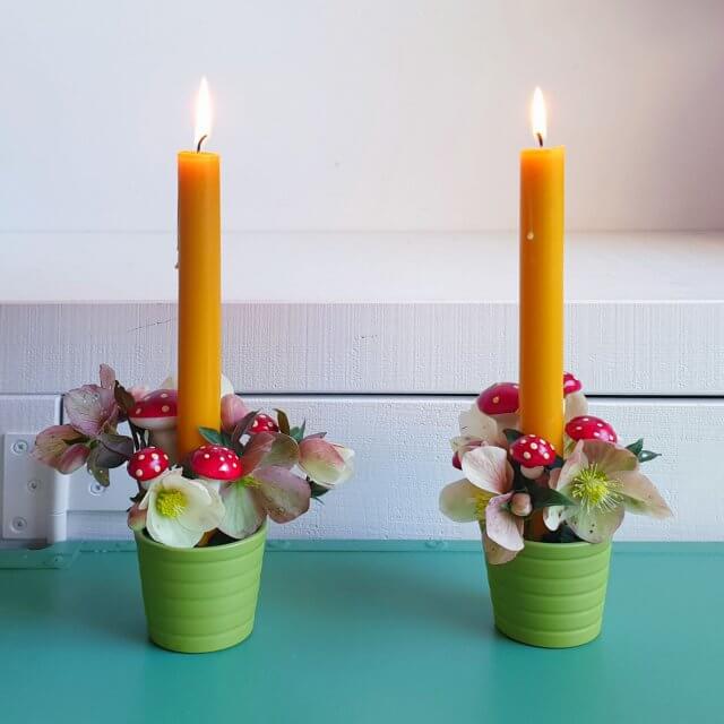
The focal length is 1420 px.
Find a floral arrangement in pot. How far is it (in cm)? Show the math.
Pixel: (196, 498)
Opposite edges: (96, 385), (259, 577)
Apparent span = sqrt((259 - 96)^2 + (577 - 385)^2) = 252 px
Physical span: about 13.4 cm
Depth = focal length * physical span / apparent span = 1420 * 13.4 / 252 = 75.5 cm
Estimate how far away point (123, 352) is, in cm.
91.3
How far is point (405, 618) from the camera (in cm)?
81.1
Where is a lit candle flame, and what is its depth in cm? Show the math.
Pixel: (203, 115)
Opposite edges: (200, 149), (205, 76)
Apparent span = sqrt((205 - 200)^2 + (149 - 76)^2) = 73 px
Physical span: about 4.0 cm
Depth = focal length * physical span / apparent span = 1420 * 4.0 / 73 = 77.8 cm
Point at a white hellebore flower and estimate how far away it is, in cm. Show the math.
Pixel: (602, 491)
Opposite edges: (545, 508), (653, 485)
Apparent span = sqrt((653 - 545)^2 + (508 - 485)^2) = 110 px
Physical span: about 5.7 cm
Depth = focal length * physical span / apparent span = 1420 * 5.7 / 110 = 73.6 cm
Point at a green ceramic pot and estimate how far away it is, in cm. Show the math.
Pixel: (200, 592)
Opposite edges: (145, 608), (260, 575)
Apparent span = sqrt((260 - 145)^2 + (608 - 575)^2) = 120 px
Physical span: about 6.4 cm
Depth = focal length * physical span / apparent span = 1420 * 6.4 / 120 = 75.7 cm
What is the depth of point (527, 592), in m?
0.759
